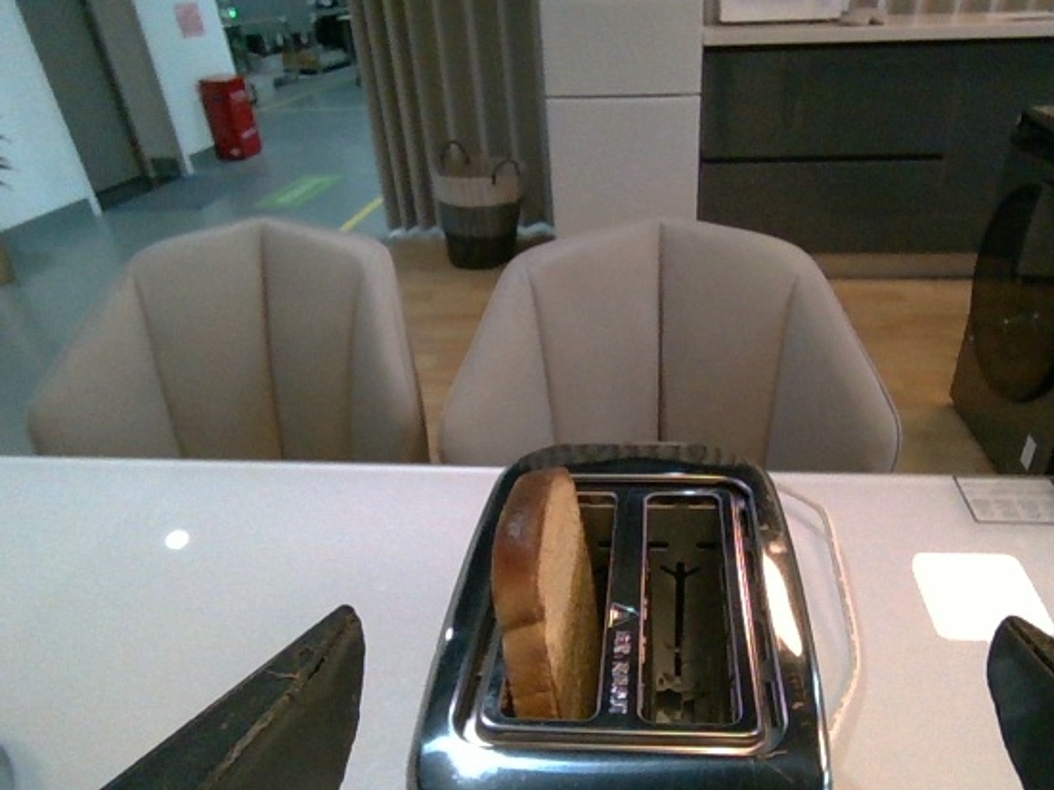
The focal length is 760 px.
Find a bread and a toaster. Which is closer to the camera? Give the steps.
Bread: pixel (540, 592), depth ≈ 29.2 cm
Toaster: pixel (622, 768), depth ≈ 26.5 cm
Comparison: 26.5 < 29.2
Answer: toaster
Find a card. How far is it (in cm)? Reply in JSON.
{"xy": [1043, 498], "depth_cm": 71.3}
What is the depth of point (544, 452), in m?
0.435
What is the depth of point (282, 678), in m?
0.083
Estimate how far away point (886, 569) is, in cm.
63.3
